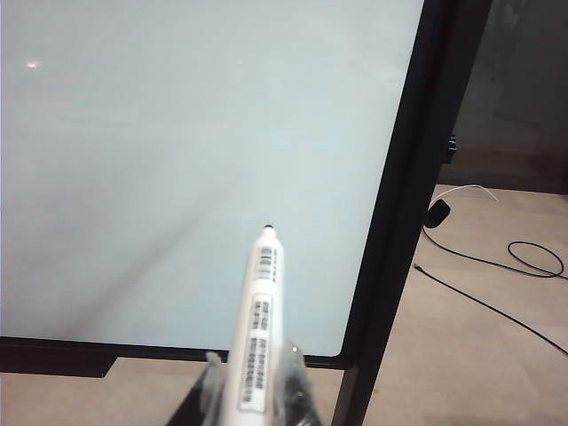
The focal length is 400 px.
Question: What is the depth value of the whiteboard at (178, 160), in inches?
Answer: Roughly 11.6 in.

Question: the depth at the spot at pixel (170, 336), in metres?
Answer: Its depth is about 0.381 m.

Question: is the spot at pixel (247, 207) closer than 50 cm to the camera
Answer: Yes.

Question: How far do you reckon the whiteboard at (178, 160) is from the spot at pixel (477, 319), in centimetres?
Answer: 144.2 cm

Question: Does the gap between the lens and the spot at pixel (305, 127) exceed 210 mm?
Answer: Yes.

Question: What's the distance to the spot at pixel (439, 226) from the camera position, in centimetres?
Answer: 203.9 cm from the camera.

